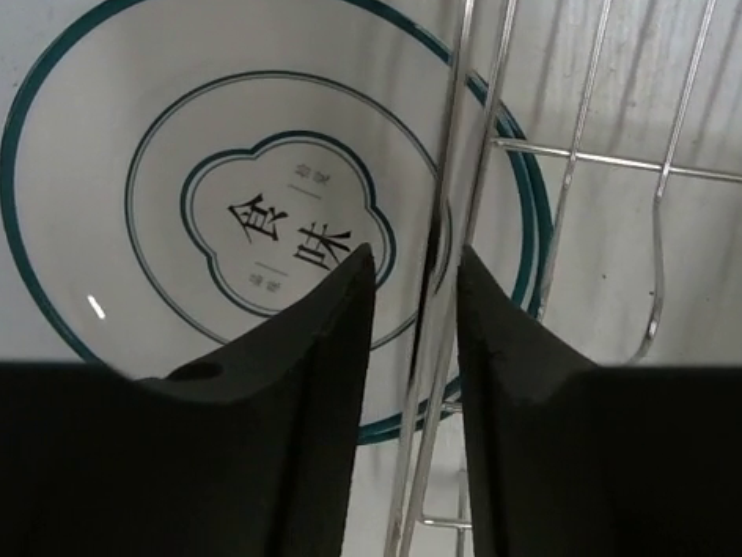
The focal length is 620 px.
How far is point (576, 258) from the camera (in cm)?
24.0
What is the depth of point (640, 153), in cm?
22.3
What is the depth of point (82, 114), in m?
0.224
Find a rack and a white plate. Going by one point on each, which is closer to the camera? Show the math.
Rack: pixel (428, 373), depth ≈ 26.4 cm
White plate: pixel (228, 126), depth ≈ 22.4 cm
Comparison: 22.4 < 26.4
Answer: white plate
